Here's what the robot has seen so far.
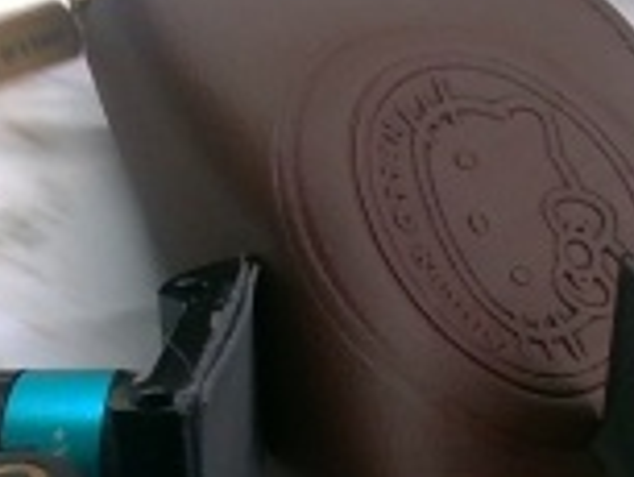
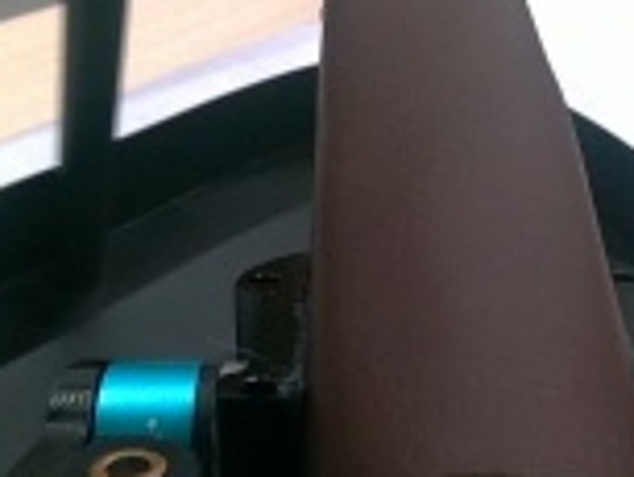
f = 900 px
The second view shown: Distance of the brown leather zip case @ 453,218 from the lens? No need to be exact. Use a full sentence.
The scene depth at the brown leather zip case @ 453,218 is 91 millimetres.
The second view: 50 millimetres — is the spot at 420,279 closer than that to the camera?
No.
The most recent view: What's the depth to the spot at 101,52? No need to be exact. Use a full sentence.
The spot at 101,52 appears at a camera distance of 178 millimetres.
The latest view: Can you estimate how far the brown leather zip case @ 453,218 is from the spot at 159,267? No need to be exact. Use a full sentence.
The vector from the spot at 159,267 to the brown leather zip case @ 453,218 has a length of 153 millimetres.
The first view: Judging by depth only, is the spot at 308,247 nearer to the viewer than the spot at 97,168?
Yes.
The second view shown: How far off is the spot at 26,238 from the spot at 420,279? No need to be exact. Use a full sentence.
As the crow flies, the spot at 420,279 to the spot at 26,238 is 143 millimetres.
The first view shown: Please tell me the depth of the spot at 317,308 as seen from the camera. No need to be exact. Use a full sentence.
The z-distance from the camera to the spot at 317,308 is 95 millimetres.
